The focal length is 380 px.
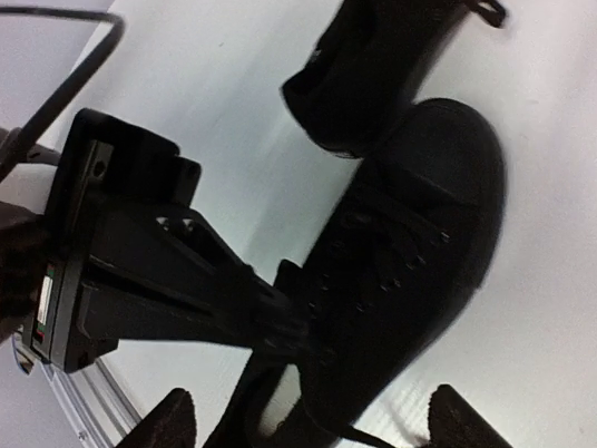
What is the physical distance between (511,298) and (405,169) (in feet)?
0.307

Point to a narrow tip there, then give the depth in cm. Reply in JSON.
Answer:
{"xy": [284, 324], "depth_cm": 13.1}

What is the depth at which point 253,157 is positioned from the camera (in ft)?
0.951

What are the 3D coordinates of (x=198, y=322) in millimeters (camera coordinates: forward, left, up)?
(122, 33, -33)

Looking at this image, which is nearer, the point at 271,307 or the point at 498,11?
the point at 271,307

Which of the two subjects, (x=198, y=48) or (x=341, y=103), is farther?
(x=198, y=48)

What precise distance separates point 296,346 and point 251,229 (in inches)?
6.03

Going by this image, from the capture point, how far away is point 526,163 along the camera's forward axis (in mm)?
195

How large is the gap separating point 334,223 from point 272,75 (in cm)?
16.0

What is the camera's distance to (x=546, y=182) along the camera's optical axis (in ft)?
0.615

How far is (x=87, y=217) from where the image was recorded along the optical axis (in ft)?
0.388

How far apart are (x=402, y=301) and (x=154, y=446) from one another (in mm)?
138

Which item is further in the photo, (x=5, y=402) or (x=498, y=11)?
(x=5, y=402)

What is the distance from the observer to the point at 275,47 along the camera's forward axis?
0.997 feet

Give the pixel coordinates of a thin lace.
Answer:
(382, 447)

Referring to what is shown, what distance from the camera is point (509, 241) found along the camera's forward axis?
0.633 ft

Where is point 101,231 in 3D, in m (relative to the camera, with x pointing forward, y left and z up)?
(0.116, 0.065, -0.003)

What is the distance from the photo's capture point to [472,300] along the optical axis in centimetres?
19.7

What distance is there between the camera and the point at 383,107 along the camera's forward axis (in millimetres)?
211
